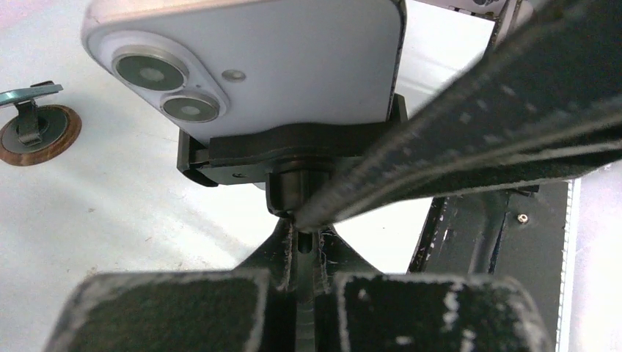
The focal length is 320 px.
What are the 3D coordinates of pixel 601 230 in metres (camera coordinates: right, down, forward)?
(0.296, 0.055, 0.320)

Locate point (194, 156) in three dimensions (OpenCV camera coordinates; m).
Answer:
(-0.043, -0.007, 0.112)

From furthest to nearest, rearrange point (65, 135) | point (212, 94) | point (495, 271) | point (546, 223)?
point (65, 135) → point (546, 223) → point (495, 271) → point (212, 94)

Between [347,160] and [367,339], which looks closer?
[367,339]

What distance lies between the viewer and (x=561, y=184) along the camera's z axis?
13.68 inches

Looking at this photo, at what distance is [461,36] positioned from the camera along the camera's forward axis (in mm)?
499

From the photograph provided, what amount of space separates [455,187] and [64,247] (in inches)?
14.69

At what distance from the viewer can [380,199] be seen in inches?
2.85

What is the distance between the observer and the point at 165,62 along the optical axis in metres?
0.069

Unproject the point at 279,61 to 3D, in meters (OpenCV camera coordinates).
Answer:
(-0.008, -0.027, 0.074)

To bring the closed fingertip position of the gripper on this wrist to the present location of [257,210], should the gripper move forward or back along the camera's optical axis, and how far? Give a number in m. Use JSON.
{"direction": "forward", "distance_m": 0.186}

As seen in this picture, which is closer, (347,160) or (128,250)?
(347,160)

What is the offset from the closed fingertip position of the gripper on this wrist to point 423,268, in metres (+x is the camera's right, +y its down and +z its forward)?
(0.108, 0.070, 0.152)

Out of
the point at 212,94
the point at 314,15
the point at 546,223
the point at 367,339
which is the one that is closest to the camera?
the point at 367,339

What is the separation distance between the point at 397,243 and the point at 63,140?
15.93 inches

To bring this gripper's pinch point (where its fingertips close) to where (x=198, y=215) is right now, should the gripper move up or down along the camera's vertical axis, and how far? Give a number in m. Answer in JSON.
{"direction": "down", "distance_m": 0.023}

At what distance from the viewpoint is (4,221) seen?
1.075 feet

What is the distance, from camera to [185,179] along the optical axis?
355 millimetres

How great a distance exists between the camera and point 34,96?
1.066 feet

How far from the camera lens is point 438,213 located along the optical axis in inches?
13.12

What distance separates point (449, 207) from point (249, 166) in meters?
0.284

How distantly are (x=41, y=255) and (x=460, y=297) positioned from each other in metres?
0.401

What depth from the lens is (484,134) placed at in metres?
0.045

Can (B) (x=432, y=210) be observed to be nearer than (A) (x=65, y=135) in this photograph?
Yes

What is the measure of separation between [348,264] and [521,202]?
0.330m

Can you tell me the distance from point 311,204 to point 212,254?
0.256m

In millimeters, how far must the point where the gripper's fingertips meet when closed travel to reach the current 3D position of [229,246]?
191
